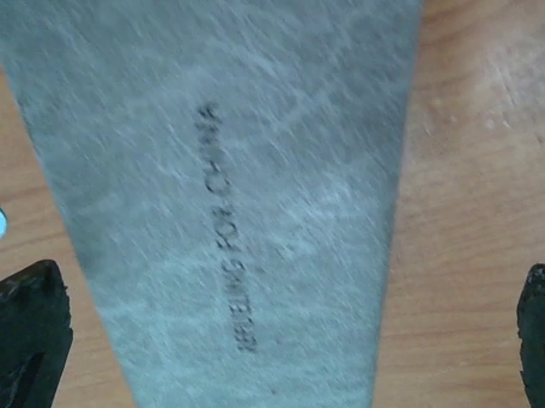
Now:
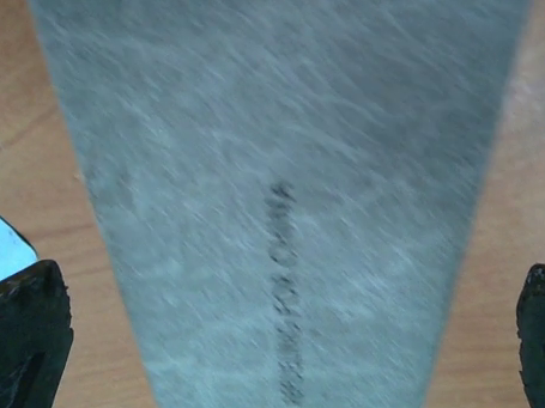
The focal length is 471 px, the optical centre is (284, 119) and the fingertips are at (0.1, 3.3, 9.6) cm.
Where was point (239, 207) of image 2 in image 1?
[169, 132]
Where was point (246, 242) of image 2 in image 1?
[180, 171]
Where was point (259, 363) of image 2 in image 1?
[209, 306]
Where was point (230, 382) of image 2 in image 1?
[183, 327]
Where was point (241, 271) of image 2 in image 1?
[179, 203]
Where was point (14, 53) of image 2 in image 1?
out of view
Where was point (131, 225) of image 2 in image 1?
[67, 156]
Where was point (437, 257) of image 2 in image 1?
[371, 184]
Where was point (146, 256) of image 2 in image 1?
[86, 189]
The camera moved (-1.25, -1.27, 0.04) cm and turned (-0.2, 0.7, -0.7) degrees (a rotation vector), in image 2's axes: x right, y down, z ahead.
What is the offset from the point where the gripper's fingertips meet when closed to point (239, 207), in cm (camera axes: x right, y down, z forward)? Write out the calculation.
Match in image 1: (169, 132)
Lens distortion: small
With the camera's turn undone = (169, 132) rotated by (0.2, -0.7, 0.7) degrees = (163, 129)
Parallax in y = 129 − 207 = -78 px
Pixels from centre = 129 − 119 = 10 px
Depth = (focal length × move down − pixels from centre × move ahead) ÷ parallax = (471 × (-1.27) − 10 × 0.04) ÷ (-78) = (-598.17 − 0.4) ÷ (-78) = -598.57 ÷ (-78) = 7.7 cm
Right of the camera = (x − centre x) × depth ÷ focal length = (239 − 284) × 7.7 ÷ 471 = -0.7 cm
Down from the camera = (y − centre y) × depth ÷ focal length = (207 − 119) × 7.7 ÷ 471 = 1.4 cm
Offset = (right, down, depth) − fingertips = (-0.7, 1.4, 7.7) − (0.1, 3.3, 9.6) = (-0.8, -1.9, -1.9) cm
Would the fingertips close on that exact spot? no
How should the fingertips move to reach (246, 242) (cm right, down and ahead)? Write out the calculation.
Match in image 1: (180, 171)
Lens distortion: small
With the camera's turn undone = (180, 171) rotated by (0.2, -0.7, 0.7) degrees = (173, 168)
Parallax in y = 168 − 242 = -74 px
Pixels from centre = 168 − 119 = 49 px
Depth = (focal length × move down − pixels from centre × move ahead) ÷ parallax = (471 × (-1.27) − 49 × 0.04) ÷ (-74) = (-598.17 − 1.96) ÷ (-74) = -600.13 ÷ (-74) = 8.1 cm
Right of the camera = (x − centre x) × depth ÷ focal length = (246 − 284) × 8.1 ÷ 471 = -0.7 cm
Down from the camera = (y − centre y) × depth ÷ focal length = (242 − 119) × 8.1 ÷ 471 = 2.1 cm
Offset = (right, down, depth) − fingertips = (-0.7, 2.1, 8.1) − (0.1, 3.3, 9.6) = (-0.8, -1.2, -1.5) cm
Would the fingertips close on that exact spot? maybe
